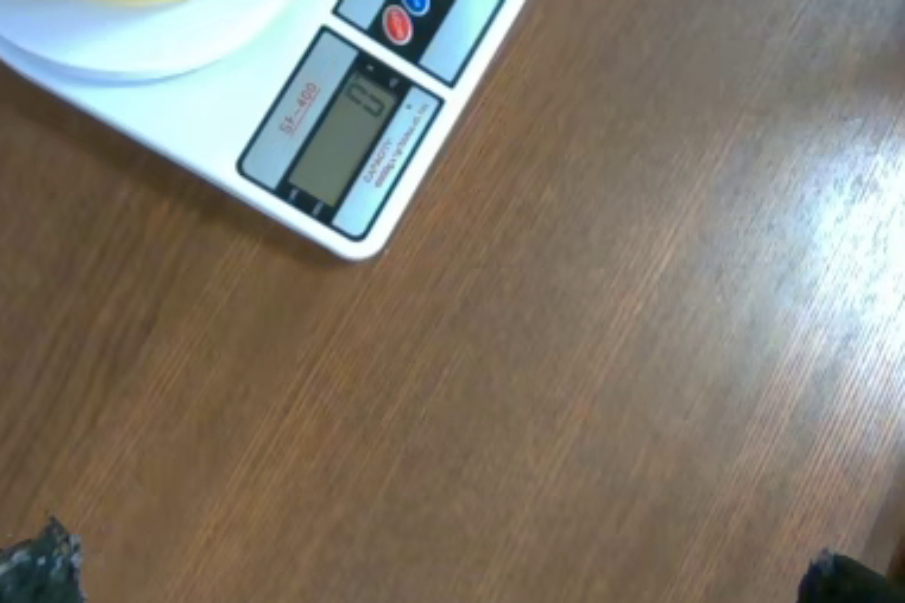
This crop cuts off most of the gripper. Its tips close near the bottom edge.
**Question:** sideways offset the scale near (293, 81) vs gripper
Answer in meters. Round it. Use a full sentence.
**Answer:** The left/right gap between the gripper fingers and the scale near (293, 81) measures 0.06 meters to the left.

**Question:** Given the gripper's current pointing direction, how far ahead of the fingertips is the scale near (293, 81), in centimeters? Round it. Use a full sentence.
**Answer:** Looking down the gripper's axis, the fingertips are behind the scale near (293, 81) by 23 centimeters.

